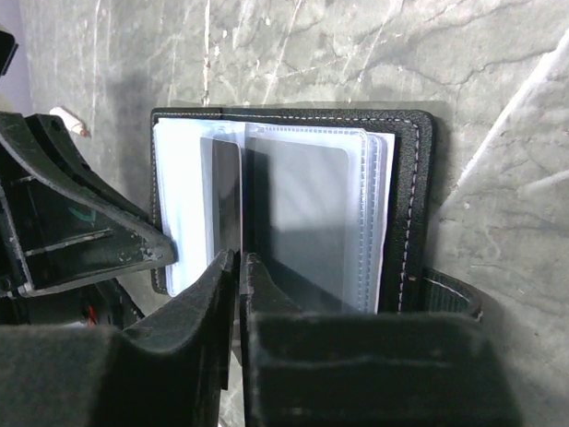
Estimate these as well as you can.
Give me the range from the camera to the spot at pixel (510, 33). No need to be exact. 9 centimetres.
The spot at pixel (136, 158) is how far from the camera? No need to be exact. 26 centimetres.
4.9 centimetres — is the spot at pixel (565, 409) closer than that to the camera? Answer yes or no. No.
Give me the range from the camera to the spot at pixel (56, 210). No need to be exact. 21 centimetres.
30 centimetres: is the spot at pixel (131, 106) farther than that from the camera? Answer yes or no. No.
